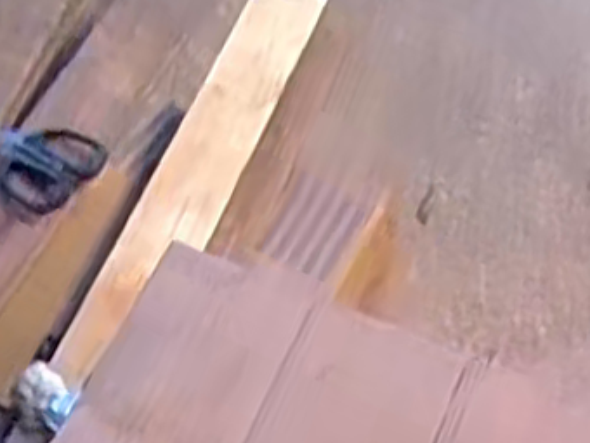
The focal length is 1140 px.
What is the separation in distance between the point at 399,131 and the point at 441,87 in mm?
105

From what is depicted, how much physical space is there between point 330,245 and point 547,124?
0.49 m

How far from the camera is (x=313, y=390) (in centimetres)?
82.9

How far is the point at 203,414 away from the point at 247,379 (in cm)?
3.9

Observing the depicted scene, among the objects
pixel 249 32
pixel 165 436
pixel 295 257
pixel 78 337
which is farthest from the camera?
pixel 295 257

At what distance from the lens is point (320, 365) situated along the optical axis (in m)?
0.84

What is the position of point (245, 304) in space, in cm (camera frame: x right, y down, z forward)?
(-3.7, 6.3, 86.3)

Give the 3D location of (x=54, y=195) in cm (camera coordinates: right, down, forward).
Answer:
(-19.8, -2.2, 96.3)

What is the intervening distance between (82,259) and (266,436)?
40.4cm

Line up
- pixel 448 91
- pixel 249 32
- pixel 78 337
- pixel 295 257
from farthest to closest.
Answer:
1. pixel 448 91
2. pixel 295 257
3. pixel 249 32
4. pixel 78 337

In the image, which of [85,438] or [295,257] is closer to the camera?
[85,438]

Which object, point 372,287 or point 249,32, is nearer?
point 249,32

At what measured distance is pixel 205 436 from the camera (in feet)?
2.64

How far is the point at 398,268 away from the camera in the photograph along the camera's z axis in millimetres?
1567

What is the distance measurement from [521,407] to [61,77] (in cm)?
77.6

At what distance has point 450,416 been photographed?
2.809 feet

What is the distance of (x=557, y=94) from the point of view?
70.60 inches

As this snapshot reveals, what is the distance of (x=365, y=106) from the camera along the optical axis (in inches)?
69.83

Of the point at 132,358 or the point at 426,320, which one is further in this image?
the point at 426,320

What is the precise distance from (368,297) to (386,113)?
345 mm

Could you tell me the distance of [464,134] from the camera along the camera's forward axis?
1.84 m

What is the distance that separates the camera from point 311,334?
86.2 cm

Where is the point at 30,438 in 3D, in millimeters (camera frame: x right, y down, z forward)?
(-224, 184, 989)
